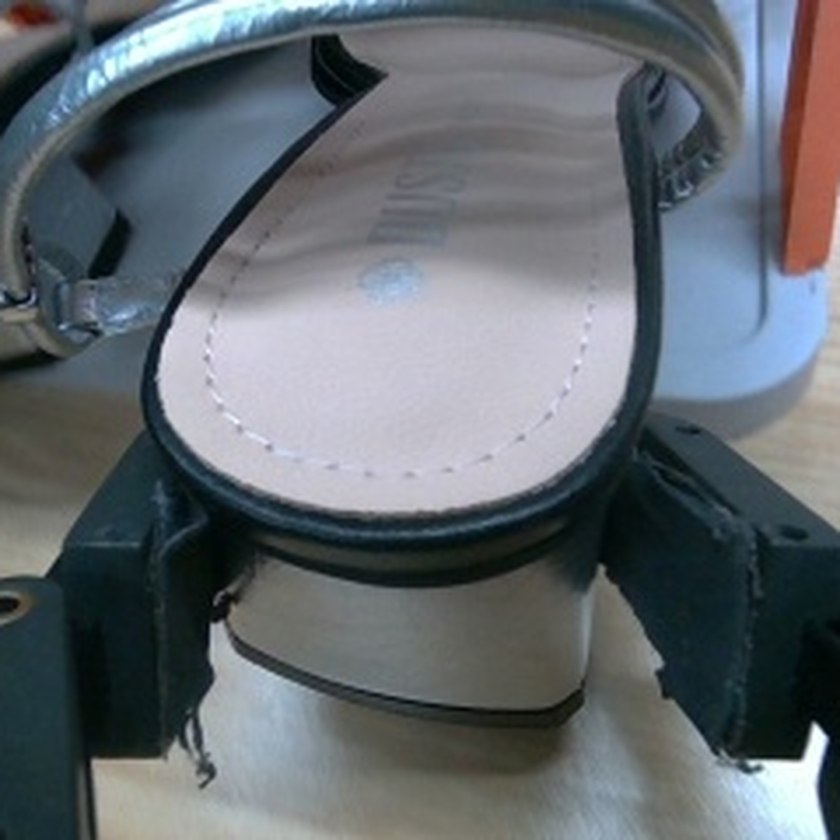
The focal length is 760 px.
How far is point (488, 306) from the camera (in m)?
0.08
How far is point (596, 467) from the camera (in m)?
0.07
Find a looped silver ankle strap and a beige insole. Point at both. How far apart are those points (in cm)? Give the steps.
Looped silver ankle strap: pixel (215, 40), depth ≈ 7.6 cm
Beige insole: pixel (400, 330), depth ≈ 8.1 cm
Difference in the image plane ≈ 3.4 cm
Depth difference = 8.1 − 7.6 = 0.5 cm
Straight-line distance = √(difference in the image plane² + depth difference²) = √(3.4² + 0.5²) = 3.4 cm
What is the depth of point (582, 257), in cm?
8.4
